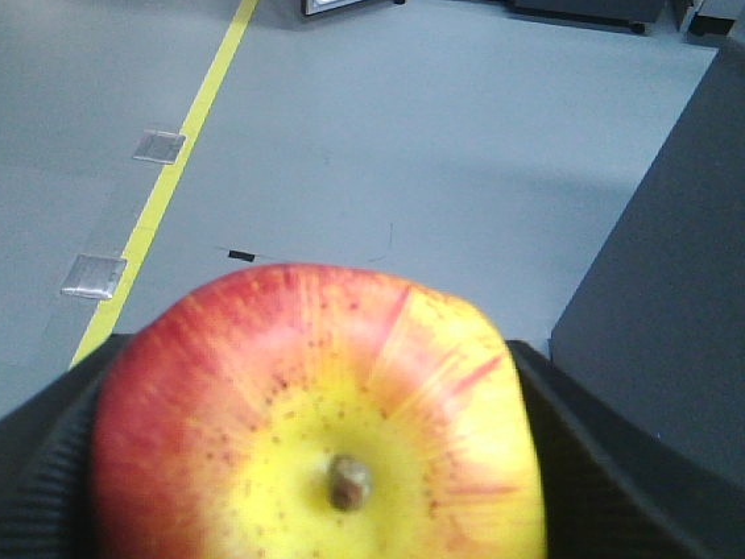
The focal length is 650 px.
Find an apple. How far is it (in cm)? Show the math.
Location: (306, 410)
Opposite edges: (98, 411), (525, 411)
Apparent size = 525 - 98 = 427 px
True size ≈ 6.2 cm
Distance from the camera = focal length * true size / apparent size = 650 * 6.2 / 427 = 9.4 cm
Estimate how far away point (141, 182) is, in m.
1.713
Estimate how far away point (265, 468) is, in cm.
8.8
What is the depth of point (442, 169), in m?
1.769
